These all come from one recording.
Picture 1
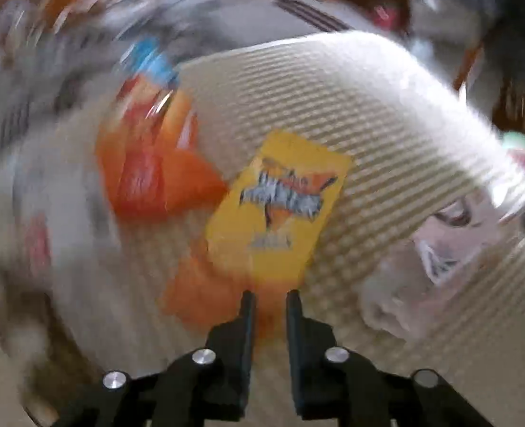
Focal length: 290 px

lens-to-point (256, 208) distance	15.5 cm
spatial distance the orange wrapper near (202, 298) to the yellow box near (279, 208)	6.1 cm
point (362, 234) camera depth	18.6 cm
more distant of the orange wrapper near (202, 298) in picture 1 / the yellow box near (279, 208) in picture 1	the yellow box
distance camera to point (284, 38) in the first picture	30.3 cm
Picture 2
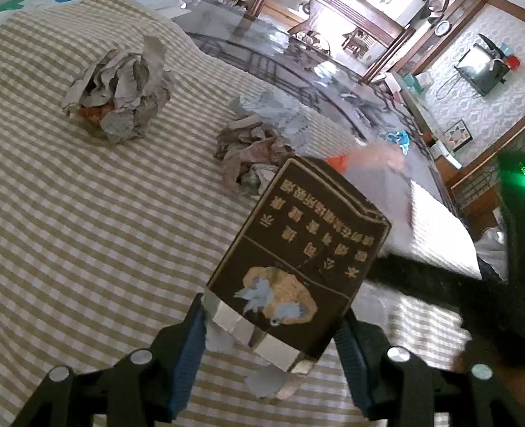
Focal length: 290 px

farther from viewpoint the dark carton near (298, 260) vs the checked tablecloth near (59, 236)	the checked tablecloth
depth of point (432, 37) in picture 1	55.7 cm
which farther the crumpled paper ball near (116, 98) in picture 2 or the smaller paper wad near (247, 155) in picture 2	the smaller paper wad
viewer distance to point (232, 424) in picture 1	13.0 cm
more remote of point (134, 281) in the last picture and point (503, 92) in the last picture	point (503, 92) in the last picture
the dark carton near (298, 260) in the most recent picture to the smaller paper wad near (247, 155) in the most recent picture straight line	12.7 cm
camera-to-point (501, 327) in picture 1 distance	15.2 cm
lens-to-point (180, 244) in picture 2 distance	18.7 cm
